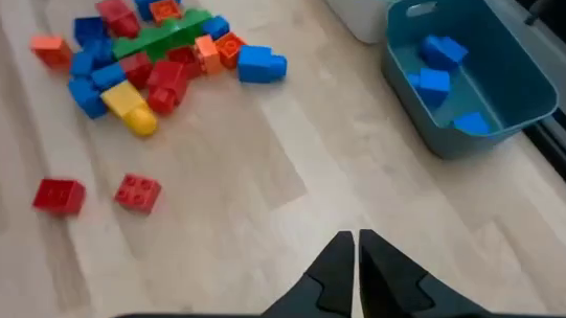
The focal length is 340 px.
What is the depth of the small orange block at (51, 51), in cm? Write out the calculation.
True span ≈ 3.7 cm
Endpoints: (51, 36), (51, 68)
Span in the image = 68 - 36 = 32 px
Distance from the camera = focal length · true span / span in the image = 340 · 3.7 / 32 = 39.3 cm
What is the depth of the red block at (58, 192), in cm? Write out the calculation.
True span ≈ 3.4 cm
Endpoints: (57, 214), (60, 180)
Span in the image = √((60 - 57)² + (214 - 180)²) = 34 px
Distance from the camera = focal length · true span / span in the image = 340 · 3.4 / 34 = 34.0 cm
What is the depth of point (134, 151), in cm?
38.1
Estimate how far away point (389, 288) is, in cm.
6.7
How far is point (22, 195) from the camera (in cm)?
34.8
